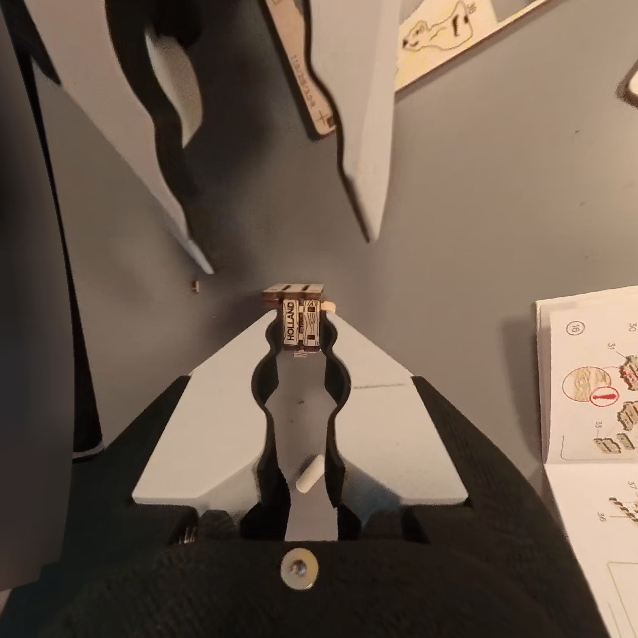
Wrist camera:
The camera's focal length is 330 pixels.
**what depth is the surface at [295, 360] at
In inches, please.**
7.6 inches

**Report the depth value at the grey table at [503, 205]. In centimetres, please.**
15.6 centimetres

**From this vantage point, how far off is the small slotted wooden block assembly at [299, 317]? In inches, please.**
5.5 inches

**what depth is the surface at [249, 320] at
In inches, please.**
7.6 inches

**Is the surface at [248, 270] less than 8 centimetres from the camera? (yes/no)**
No

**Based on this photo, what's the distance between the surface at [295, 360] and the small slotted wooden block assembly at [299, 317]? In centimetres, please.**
6.0 centimetres

